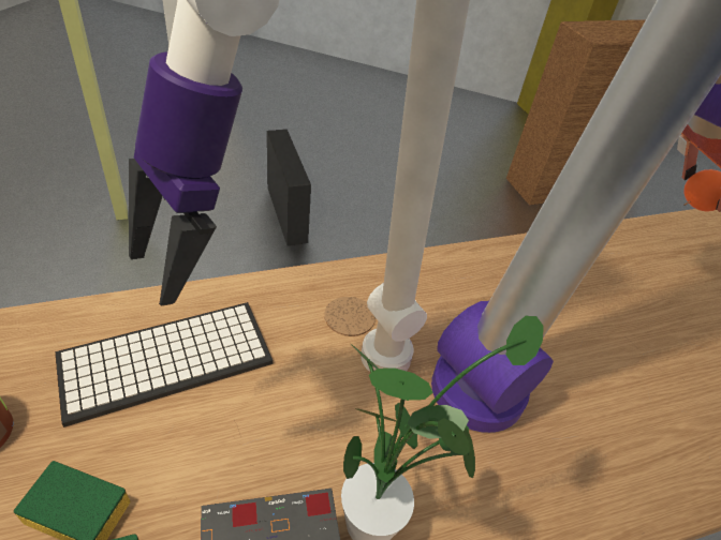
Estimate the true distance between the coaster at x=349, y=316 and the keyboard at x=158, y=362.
Looks like 31.6 centimetres.
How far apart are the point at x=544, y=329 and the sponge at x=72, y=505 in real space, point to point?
My estimate is 61.4 centimetres.
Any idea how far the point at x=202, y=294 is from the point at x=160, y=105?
Roughly 58.3 centimetres.
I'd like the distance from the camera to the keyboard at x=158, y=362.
The depth is 80.0 centimetres.
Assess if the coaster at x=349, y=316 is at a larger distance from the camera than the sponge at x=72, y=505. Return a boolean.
True
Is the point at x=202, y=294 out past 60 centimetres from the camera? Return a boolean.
True
